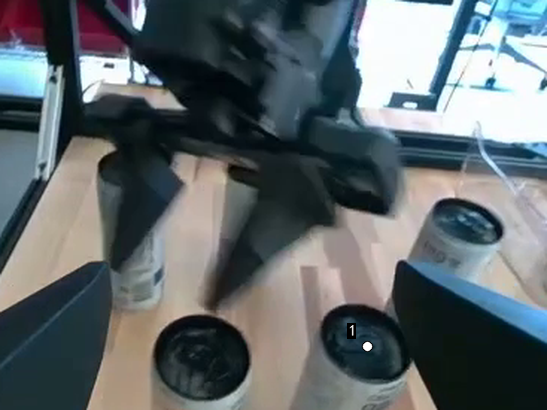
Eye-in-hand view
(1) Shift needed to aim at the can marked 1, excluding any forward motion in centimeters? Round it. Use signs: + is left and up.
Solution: (-8, -12)
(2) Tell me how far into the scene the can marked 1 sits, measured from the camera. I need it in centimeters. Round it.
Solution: 28
